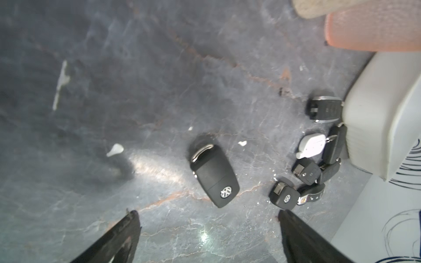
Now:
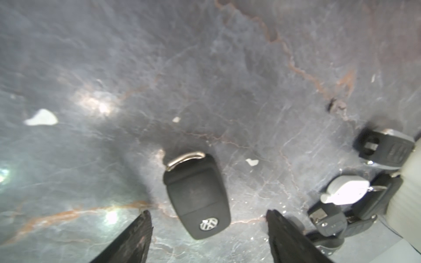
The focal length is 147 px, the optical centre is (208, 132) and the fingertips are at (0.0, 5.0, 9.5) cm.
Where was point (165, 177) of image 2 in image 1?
[192, 166]
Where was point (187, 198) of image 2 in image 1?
[209, 175]
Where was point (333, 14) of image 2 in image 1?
[264, 42]
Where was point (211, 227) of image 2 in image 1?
[228, 194]
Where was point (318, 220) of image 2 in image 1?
[299, 173]
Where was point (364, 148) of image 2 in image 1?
[311, 113]
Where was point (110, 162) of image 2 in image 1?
[155, 168]
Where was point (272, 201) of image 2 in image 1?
[263, 168]
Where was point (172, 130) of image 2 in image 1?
[189, 136]
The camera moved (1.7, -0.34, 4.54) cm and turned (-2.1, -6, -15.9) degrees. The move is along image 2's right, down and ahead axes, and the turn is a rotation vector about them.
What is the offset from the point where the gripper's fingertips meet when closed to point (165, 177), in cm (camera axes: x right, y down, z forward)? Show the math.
Same point in image 1: (192, 166)
Lens distortion: small
With the camera's turn undone = (192, 166) rotated by (2.1, 6, 15.9) degrees = (200, 157)
Shift in x = 200 - 165 = 35 px
Pixels from centre = 200 - 208 = -8 px
Depth = (focal length * move right - pixels from centre * move ahead) / shift = (147 * 1.7 - (-8) * 4.54) / 35 = (249.9 - (-36.32)) / 35 = 286.22 / 35 = 8.2 cm
Right of the camera: about -2.4 cm
Down from the camera: about 2.3 cm
From the fingertips = (right, down, depth) - fingertips = (-2.4, 2.3, 8.2) - (0.0, 5.0, 9.5) = (-2.4, -2.7, -1.3) cm
Between the fingers? no
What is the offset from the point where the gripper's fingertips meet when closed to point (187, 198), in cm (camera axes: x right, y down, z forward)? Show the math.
Same point in image 1: (209, 175)
Lens distortion: small
With the camera's turn undone = (209, 175) rotated by (2.1, 6, 15.9) degrees = (213, 170)
Shift in y = 170 - 198 = -28 px
Pixels from centre = 170 - 132 = 38 px
Depth = (focal length * move down - pixels from centre * move ahead) / shift = (147 * (-0.34) - 38 * 4.54) / (-28) = (-49.98 - 172.52) / (-28) = -222.5 / (-28) = 7.9 cm
Right of the camera: about -1.1 cm
Down from the camera: about 3.3 cm
From the fingertips = (right, down, depth) - fingertips = (-1.1, 3.3, 7.9) - (0.0, 5.0, 9.5) = (-1.1, -1.7, -1.6) cm
Between the fingers? no
